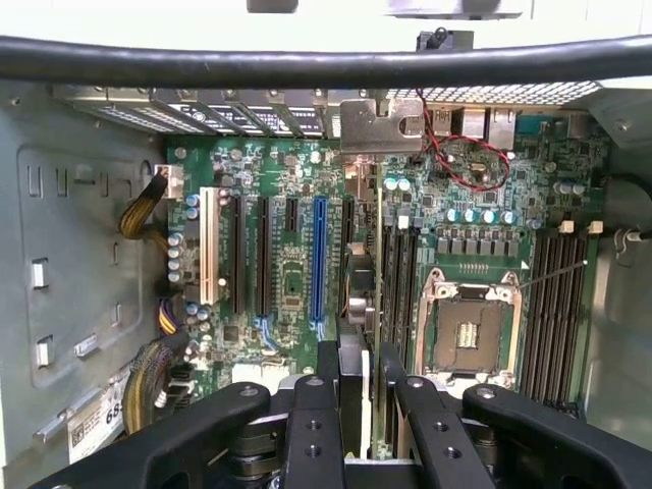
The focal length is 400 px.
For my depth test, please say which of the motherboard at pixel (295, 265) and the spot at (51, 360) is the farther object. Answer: The motherboard at pixel (295, 265) is more distant.
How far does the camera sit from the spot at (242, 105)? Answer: About 193 millimetres.
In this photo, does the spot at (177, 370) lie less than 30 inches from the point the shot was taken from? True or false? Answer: true
